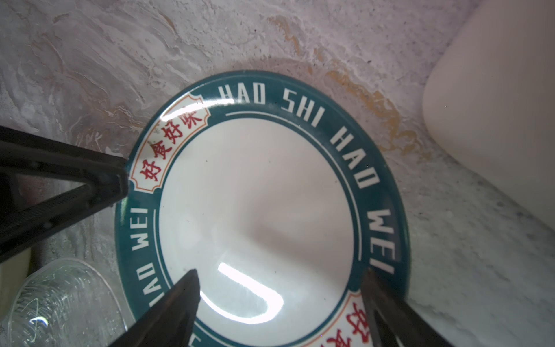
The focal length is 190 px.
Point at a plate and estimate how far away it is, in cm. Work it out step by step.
Pixel: (263, 200)
Opposite edges: (117, 209), (402, 208)
Span in the image = √((402 - 117)² + (209 - 208)²) = 285 px
Physical span ≈ 17.7 cm
Distance from the camera = focal length · physical span / span in the image = 190 · 17.7 / 285 = 11.8 cm
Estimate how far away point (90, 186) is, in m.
0.102
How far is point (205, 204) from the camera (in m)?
0.131
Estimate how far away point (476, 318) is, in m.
0.095
